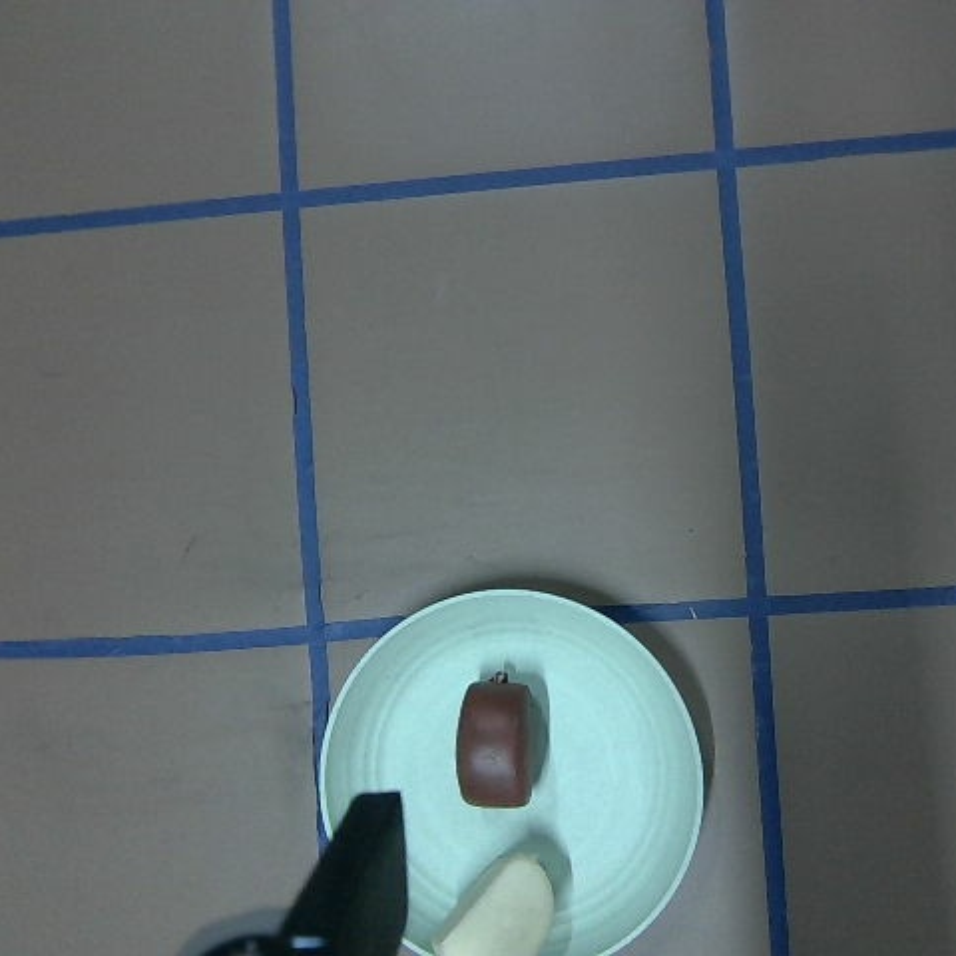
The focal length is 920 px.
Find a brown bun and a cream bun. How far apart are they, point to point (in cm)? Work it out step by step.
Brown bun: at (496, 741), depth ≈ 46.2 cm
Cream bun: at (500, 915), depth ≈ 46.0 cm
Offset in the image plane ≈ 8.6 cm
Depth offset = 46.2 - 46.0 = 0.2 cm
Distance = √(offset in the image plane² + depth offset²) = √(8.6² + 0.2²) = 8.6 cm
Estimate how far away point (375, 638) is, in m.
0.511
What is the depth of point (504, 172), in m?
0.512
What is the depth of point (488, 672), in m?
0.504
